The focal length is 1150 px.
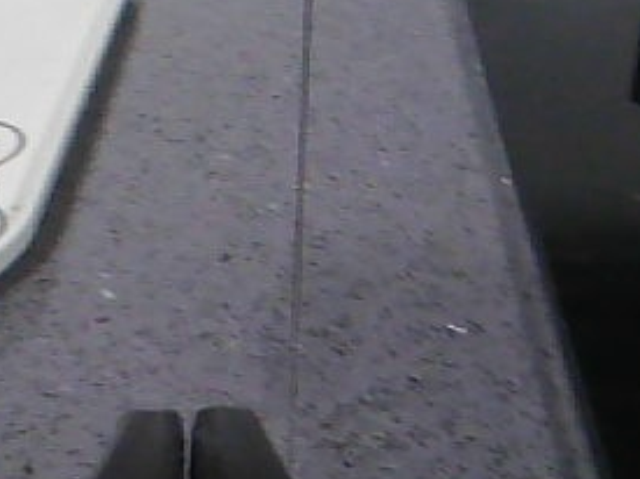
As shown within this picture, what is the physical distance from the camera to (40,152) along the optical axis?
34.8 centimetres

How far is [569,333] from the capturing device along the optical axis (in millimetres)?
273

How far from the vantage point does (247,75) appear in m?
0.407

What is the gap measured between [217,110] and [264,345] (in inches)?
5.10

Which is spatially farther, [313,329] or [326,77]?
[326,77]

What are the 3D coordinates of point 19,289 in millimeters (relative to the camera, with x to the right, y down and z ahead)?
(-78, 13, 294)

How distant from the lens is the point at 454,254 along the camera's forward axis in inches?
12.10

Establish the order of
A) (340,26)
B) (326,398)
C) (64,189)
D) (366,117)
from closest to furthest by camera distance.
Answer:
1. (326,398)
2. (64,189)
3. (366,117)
4. (340,26)

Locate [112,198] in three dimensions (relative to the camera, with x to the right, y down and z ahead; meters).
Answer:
(-0.061, -0.012, 0.334)

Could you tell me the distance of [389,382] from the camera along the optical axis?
10.37 inches

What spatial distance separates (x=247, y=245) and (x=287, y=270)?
0.055ft

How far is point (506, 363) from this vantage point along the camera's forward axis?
27.0 centimetres

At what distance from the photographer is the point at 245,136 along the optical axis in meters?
0.368

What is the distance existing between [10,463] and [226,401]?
0.049 metres

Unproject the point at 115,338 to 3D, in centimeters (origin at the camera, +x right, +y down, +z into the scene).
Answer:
(-4.9, 2.4, 27.6)

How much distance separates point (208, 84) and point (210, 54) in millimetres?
28

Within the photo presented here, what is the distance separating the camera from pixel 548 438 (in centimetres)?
24.9

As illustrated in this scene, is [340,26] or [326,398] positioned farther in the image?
[340,26]

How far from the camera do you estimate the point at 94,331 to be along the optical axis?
0.916 feet

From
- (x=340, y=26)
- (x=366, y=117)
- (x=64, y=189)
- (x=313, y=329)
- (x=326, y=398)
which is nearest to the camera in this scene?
(x=326, y=398)

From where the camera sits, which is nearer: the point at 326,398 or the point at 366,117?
the point at 326,398

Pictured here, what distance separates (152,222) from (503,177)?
0.338 feet

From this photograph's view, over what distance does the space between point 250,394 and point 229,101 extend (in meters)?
0.154
